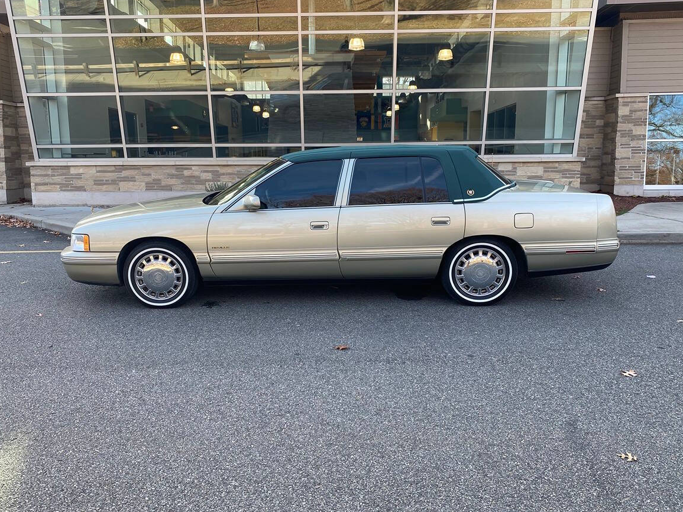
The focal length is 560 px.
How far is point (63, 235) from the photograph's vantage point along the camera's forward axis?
35.8 feet

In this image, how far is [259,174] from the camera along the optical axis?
5.96 metres

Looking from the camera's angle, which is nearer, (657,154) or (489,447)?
(489,447)

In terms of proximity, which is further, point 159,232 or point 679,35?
point 679,35

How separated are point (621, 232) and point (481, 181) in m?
5.05

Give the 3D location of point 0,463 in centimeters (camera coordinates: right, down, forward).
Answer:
(-180, 110, 295)

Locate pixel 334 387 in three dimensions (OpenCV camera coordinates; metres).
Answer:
(-0.05, 0.90, 3.84)

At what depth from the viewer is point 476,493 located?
8.76ft

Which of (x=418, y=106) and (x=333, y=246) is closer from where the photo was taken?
(x=333, y=246)

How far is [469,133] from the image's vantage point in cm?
1469

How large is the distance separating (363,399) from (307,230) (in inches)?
91.2

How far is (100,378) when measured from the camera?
13.2 ft

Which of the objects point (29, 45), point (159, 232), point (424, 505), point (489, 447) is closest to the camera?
point (424, 505)

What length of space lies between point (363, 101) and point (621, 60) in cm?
698

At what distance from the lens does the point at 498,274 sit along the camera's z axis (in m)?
5.71

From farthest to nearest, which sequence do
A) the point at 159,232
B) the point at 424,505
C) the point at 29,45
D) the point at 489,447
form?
the point at 29,45 → the point at 159,232 → the point at 489,447 → the point at 424,505

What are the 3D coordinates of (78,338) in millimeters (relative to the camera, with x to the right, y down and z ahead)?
(-2311, 724, 4895)

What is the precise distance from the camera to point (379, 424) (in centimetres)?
332

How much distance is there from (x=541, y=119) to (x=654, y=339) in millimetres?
11128

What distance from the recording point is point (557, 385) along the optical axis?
12.5 ft

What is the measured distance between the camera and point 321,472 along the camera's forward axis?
2.86m

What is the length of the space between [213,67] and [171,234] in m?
10.2

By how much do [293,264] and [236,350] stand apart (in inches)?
52.7
